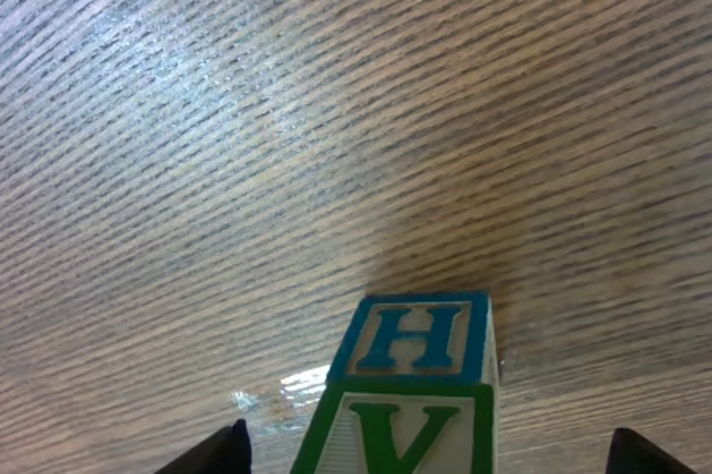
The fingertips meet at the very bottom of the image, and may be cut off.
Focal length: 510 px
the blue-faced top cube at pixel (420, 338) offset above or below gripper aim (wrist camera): 17 mm up
